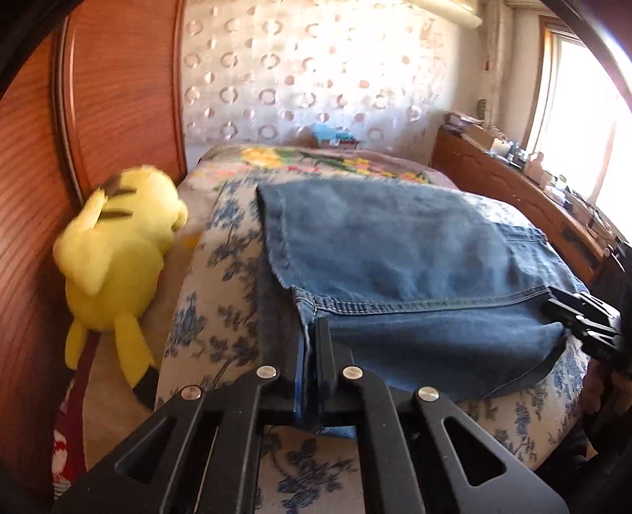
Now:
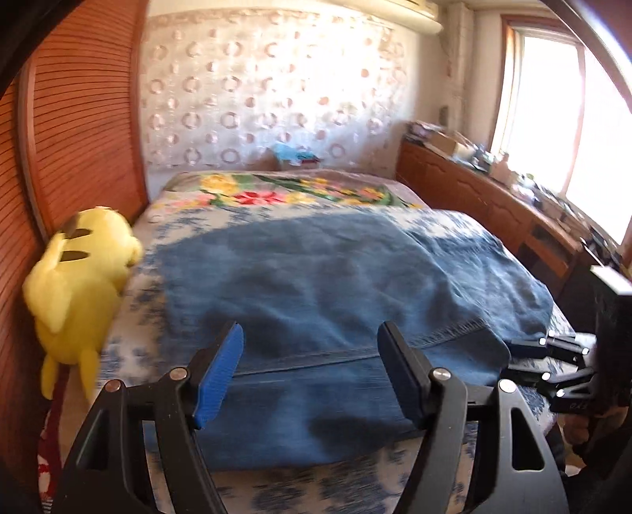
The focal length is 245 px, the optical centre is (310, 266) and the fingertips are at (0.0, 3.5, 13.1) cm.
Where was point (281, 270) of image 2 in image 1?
[381, 225]
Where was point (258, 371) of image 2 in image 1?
[385, 311]
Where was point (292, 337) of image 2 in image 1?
[408, 285]
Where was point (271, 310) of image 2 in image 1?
[382, 259]
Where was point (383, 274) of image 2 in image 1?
[468, 241]
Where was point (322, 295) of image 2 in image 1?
[423, 252]
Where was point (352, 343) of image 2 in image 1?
[456, 295]
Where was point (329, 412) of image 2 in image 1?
[447, 353]
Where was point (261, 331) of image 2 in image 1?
[377, 275]
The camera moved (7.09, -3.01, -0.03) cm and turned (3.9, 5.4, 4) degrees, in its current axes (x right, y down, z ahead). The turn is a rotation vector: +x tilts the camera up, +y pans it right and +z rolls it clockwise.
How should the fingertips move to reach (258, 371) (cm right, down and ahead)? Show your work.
In image 1: (385, 311)
Lens distortion: too large to triangulate
Estimated depth ≈ 15.6 cm
Right of the camera ≈ -3.5 cm
Down from the camera ≈ 7.2 cm
From the fingertips = (right, down, depth) - fingertips = (-3.5, 7.2, 15.6) - (0.0, 3.5, 13.1) = (-3.5, 3.7, 2.5) cm
Is that point where the fingertips would close? no
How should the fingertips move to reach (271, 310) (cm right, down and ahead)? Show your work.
In image 1: (382, 259)
Lens distortion: small
Without the rotation = (382, 259) rotated by (-3.9, -5.4, -4) degrees = (357, 272)
Disparity in x = 357 - 271 = 86 px
Pixels from centre = 357 - 310 = 47 px
Depth = (focal length × move right - pixels from centre × move ahead) / disparity = (245 × 7.09 - 47 × (-0.03)) / 86 = (1737.05 - (-1.41)) / 86 = 1738.46 / 86 = 20.2 cm
Right of the camera = (x - centre x) × depth / focal length = (271 - 310) × 20.2 / 245 = -3.2 cm
Down from the camera = (y - centre y) × depth / focal length = (310 - 266) × 20.2 / 245 = 3.6 cm
From the fingertips = (right, down, depth) - fingertips = (-3.2, 3.6, 20.2) - (0.0, 3.5, 13.1) = (-3.2, 0.1, 7.1) cm
Is that point where the fingertips would close? no
